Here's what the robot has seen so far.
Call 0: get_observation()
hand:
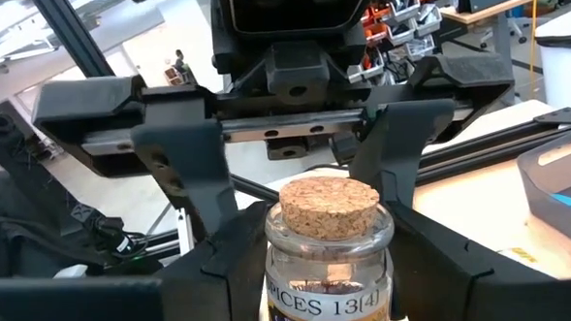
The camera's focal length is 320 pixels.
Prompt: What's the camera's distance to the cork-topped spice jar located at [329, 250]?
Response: Roughly 8.2 centimetres.

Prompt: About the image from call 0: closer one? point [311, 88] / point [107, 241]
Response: Point [311, 88].

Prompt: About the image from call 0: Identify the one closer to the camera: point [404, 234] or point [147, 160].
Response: Point [404, 234].

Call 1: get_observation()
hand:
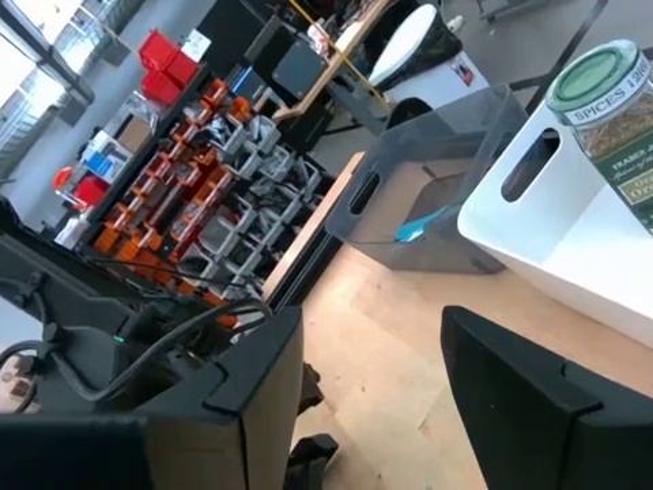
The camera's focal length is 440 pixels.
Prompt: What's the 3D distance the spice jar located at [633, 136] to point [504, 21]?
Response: Roughly 311.5 centimetres.

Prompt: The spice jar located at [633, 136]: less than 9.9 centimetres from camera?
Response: Nope.

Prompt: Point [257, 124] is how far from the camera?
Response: Roughly 213.9 centimetres.

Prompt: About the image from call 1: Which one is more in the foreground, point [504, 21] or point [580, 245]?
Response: Point [580, 245].

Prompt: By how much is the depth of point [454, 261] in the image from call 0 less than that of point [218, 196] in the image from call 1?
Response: 208.8 centimetres.

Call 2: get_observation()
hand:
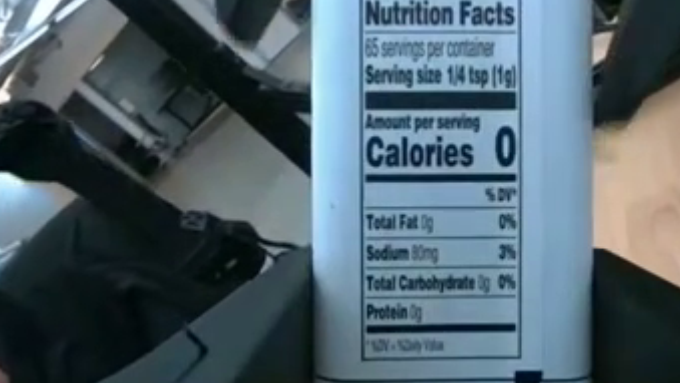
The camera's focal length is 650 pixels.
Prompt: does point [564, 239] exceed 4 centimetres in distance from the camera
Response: Yep.

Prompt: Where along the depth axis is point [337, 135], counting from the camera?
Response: Roughly 9.2 centimetres.

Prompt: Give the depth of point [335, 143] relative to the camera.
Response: Roughly 9.2 centimetres.

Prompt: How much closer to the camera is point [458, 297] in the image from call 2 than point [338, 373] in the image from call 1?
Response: 35.1 centimetres.

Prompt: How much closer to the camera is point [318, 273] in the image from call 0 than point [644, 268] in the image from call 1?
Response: 16.8 centimetres.

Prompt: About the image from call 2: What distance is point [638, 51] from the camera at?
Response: Roughly 8.8 centimetres.

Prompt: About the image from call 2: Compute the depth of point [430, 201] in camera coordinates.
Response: Roughly 9.0 centimetres.

